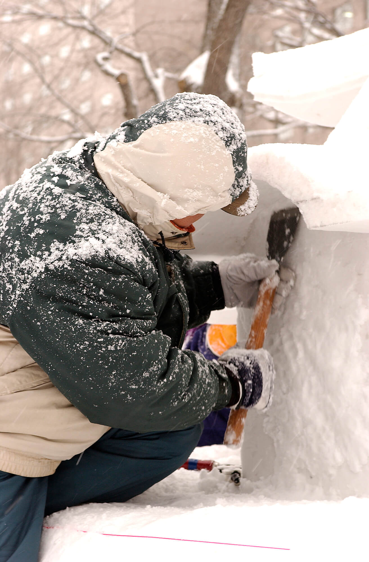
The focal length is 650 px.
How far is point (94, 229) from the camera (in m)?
1.000
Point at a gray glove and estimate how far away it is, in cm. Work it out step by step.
Pixel: (244, 278)
Edge pixels: (225, 301), (261, 257)
Apparent size = sqrt((261 - 225)^2 + (301 - 257)^2) = 57 px
Real size ≈ 12.5 cm
Distance from the camera = focal length * real size / apparent size = 650 * 12.5 / 57 = 142.5 cm
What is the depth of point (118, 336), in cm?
99.0
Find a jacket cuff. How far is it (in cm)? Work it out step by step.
Pixel: (217, 287)
Edge pixels: (213, 262), (220, 309)
Apparent size = sqrt((220 - 213)^2 + (309 - 262)^2) = 48 px
Real size ≈ 10.6 cm
Distance from the camera = focal length * real size / apparent size = 650 * 10.6 / 48 = 143.5 cm
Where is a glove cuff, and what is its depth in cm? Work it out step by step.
Pixel: (234, 388)
Edge pixels: (230, 365), (237, 409)
Apparent size = sqrt((237 - 230)^2 + (409 - 365)^2) = 45 px
Real size ≈ 8.1 cm
Distance from the camera = focal length * real size / apparent size = 650 * 8.1 / 45 = 117.0 cm
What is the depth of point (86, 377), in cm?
98.9
